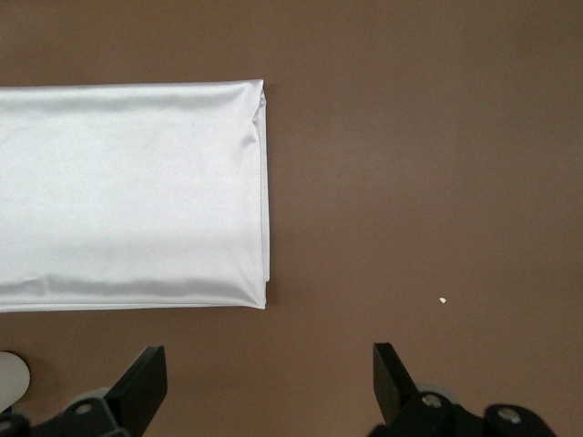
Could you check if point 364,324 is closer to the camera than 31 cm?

No.

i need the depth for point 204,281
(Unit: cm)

54.8 cm.

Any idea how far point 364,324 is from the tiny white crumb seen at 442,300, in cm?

12.9 cm.

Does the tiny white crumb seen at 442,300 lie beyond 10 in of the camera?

Yes.

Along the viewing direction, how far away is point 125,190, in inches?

21.5 in.

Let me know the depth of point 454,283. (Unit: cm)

55.9 cm.

